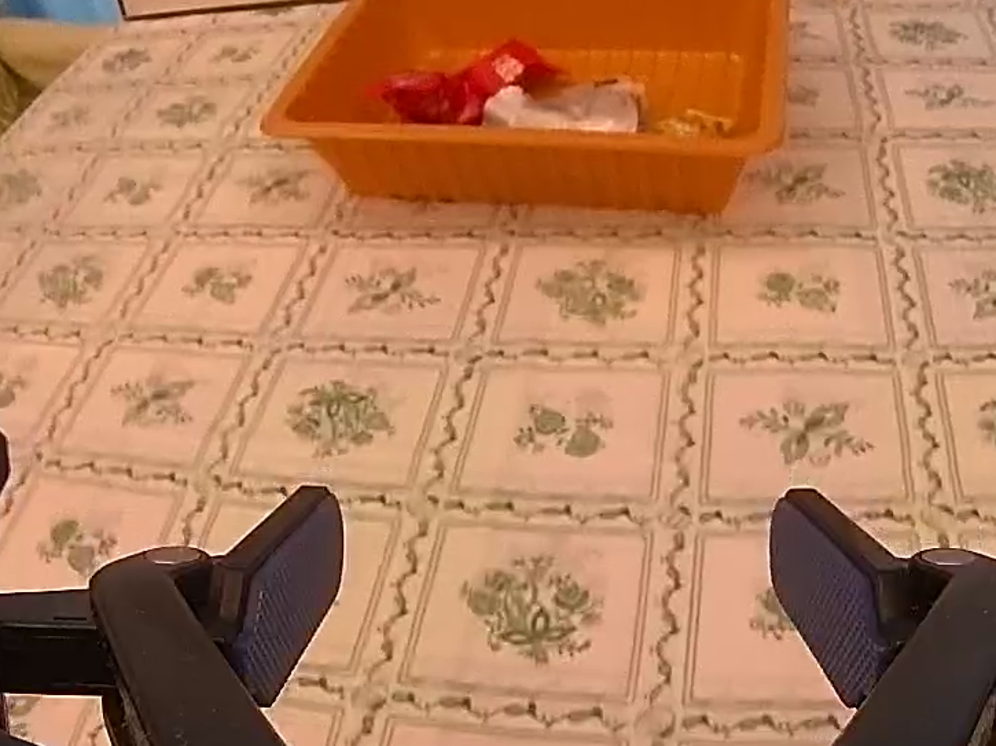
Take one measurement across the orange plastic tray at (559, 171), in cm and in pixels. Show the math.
True span ≈ 27.7 cm
Edges: (287, 81), (786, 81)
Apparent span = 786 - 287 = 499 px
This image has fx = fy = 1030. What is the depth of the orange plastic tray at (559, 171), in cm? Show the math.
Distance from the camera = focal length * true span / apparent span = 1030 * 27.7 / 499 = 57.2 cm
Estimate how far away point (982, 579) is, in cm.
8.6
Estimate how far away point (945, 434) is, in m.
0.401
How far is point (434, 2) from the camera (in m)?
0.681
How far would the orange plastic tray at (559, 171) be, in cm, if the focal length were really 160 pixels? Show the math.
Distance from the camera = focal length * true span / apparent span = 160 * 27.7 / 499 = 8.9 cm
